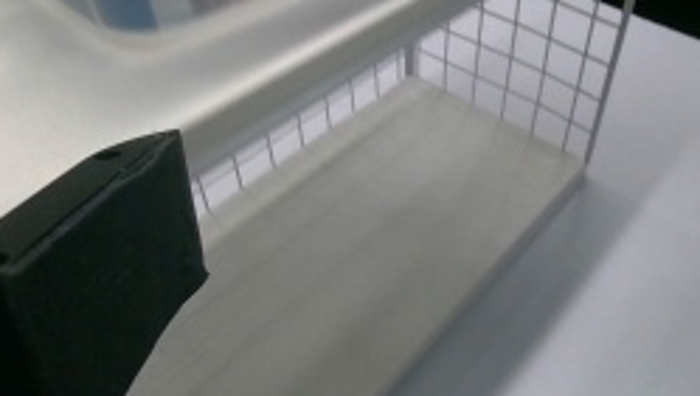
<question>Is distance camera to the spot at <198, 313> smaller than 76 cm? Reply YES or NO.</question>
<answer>YES</answer>
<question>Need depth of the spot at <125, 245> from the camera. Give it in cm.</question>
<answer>Roughly 8.1 cm.</answer>
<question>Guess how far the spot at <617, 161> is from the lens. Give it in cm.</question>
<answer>It's roughly 40.3 cm from the lens.</answer>
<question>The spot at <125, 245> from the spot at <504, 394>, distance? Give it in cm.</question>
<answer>Somewhere around 25.5 cm.</answer>
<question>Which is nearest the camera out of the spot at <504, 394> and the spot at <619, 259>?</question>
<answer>The spot at <504, 394> sits closer.</answer>
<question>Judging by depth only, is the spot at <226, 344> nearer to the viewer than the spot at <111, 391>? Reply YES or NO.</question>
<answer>NO</answer>
